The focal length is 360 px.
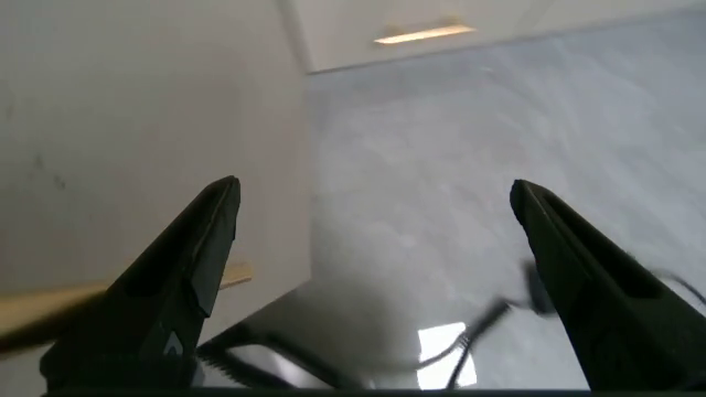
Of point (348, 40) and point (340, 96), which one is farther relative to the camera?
point (340, 96)

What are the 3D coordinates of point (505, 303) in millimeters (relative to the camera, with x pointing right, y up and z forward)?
(316, -215, 734)

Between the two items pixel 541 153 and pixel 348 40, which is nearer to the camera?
pixel 348 40

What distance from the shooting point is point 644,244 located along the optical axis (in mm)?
747

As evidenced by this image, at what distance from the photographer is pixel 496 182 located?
31.52 inches

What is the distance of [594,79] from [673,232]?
38.1 centimetres

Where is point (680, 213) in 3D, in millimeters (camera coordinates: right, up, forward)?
(704, -31, 763)

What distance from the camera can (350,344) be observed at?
736 mm

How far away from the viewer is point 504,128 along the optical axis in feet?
2.740

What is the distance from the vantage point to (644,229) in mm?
756

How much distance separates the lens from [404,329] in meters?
0.739

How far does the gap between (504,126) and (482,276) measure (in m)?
0.353

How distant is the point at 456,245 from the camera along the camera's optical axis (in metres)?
0.767

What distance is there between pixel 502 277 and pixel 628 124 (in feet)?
1.542

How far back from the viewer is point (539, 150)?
2.689 feet

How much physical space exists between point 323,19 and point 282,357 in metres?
0.502

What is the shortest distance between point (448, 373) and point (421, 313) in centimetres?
12.4

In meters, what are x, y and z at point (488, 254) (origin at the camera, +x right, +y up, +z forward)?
(0.289, -0.117, 0.760)

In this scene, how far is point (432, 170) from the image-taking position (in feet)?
2.678

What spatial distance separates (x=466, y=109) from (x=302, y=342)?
2.087 ft
